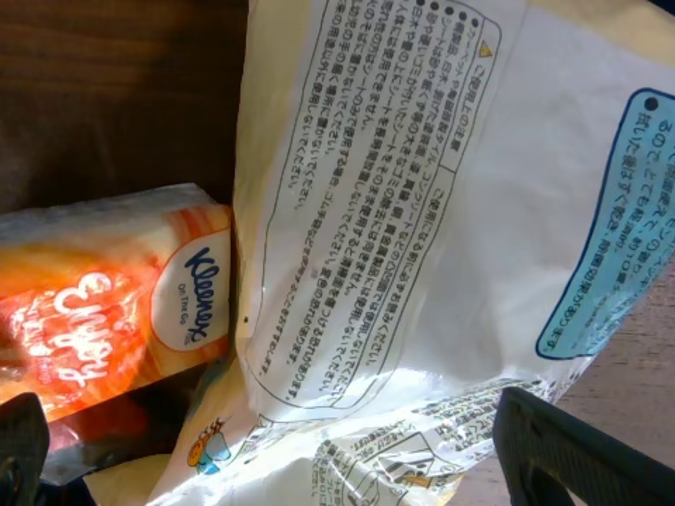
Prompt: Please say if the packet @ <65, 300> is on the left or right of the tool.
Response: Left

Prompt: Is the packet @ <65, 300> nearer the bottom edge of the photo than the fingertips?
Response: No

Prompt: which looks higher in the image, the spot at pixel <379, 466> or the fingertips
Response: The fingertips

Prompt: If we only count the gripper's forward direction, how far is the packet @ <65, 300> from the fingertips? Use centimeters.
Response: 1.6cm

